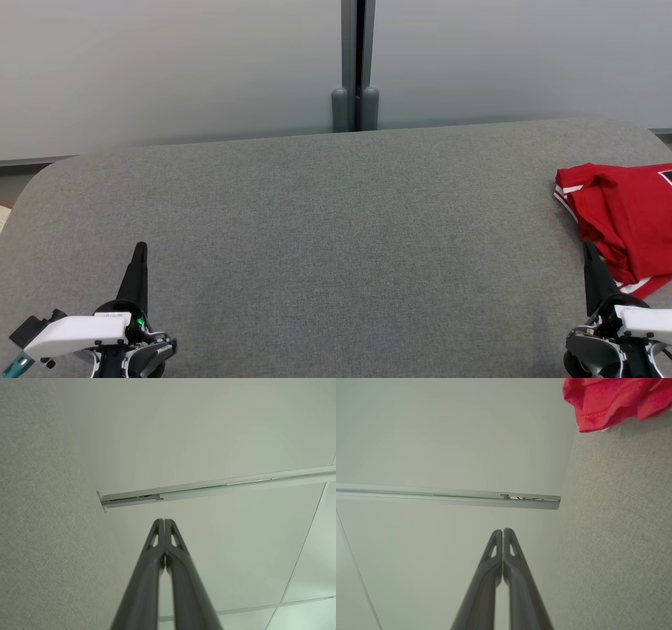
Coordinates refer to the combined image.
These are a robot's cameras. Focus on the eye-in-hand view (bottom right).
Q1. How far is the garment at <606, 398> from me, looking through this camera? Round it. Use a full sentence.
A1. The depth of the garment at <606, 398> is 18 cm.

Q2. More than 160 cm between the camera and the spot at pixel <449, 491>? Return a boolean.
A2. false

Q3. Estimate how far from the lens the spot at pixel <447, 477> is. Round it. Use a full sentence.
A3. The spot at pixel <447, 477> is at a depth of 71 cm.

